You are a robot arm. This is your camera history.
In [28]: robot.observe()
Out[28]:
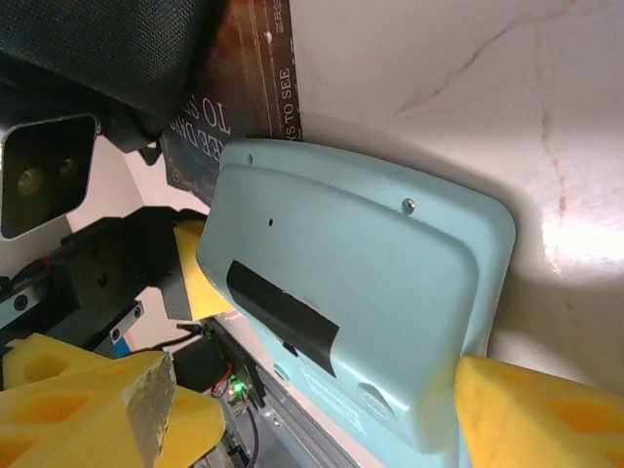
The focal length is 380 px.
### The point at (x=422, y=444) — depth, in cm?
9.9 centimetres.

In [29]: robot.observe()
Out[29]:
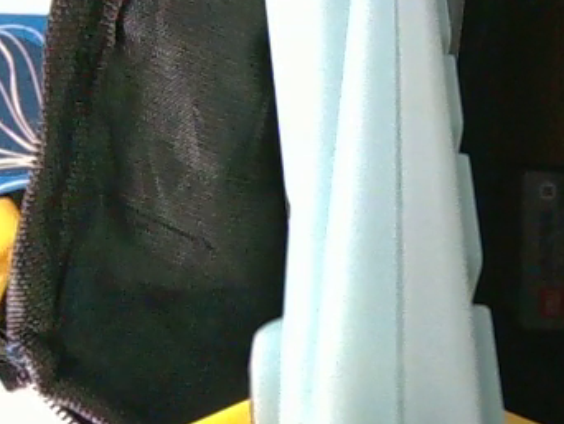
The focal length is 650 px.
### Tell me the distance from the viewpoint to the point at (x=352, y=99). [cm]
6.7 centimetres.

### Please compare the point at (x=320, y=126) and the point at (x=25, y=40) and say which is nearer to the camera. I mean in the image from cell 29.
The point at (x=320, y=126).

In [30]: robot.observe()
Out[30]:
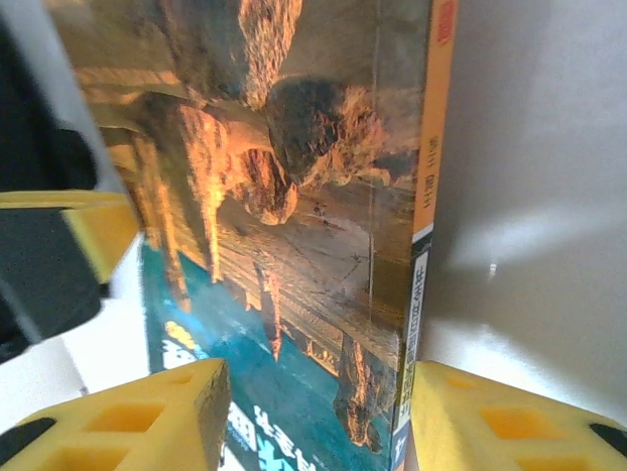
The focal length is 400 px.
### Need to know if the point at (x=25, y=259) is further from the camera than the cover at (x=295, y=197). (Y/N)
Y.

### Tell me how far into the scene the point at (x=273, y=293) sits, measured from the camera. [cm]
11.4 centimetres.

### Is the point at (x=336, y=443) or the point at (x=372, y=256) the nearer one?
The point at (x=372, y=256).

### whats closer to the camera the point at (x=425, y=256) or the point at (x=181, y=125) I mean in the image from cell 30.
The point at (x=425, y=256).

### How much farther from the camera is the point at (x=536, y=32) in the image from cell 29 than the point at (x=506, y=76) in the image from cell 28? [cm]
19.9 centimetres.

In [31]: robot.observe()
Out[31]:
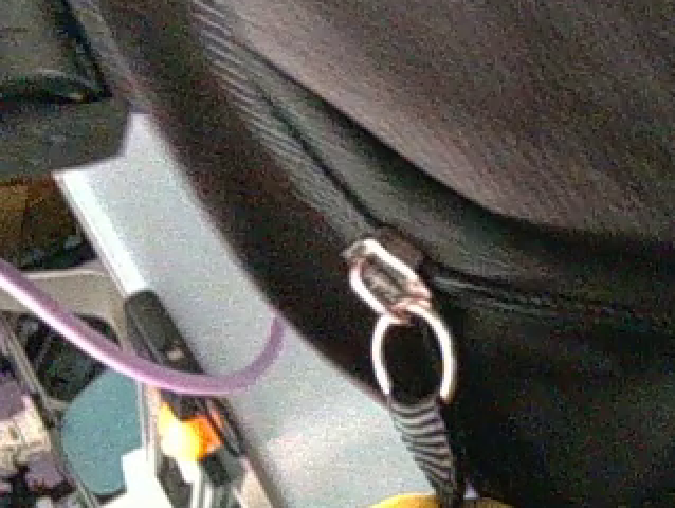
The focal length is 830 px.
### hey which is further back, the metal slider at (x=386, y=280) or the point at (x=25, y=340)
The point at (x=25, y=340).

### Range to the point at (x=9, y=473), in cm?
381.7 centimetres.

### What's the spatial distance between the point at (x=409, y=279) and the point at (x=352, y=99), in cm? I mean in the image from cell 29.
2.1 centimetres.

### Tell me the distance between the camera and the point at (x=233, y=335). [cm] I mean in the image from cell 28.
44.1 centimetres.

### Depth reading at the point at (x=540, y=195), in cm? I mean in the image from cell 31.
9.7 centimetres.

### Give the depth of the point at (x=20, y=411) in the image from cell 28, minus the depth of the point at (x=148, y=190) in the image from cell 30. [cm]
-9.0 centimetres.

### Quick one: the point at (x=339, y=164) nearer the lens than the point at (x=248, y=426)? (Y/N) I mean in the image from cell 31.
Y.

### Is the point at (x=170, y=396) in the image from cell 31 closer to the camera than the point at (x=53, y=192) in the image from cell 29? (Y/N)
N.

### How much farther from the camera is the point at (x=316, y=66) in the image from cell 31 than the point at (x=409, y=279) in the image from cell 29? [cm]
4.5 centimetres.

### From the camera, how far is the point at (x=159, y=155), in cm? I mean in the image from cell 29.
14.5 centimetres.

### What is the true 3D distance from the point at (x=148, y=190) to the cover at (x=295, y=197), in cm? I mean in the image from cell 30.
8.9 centimetres.

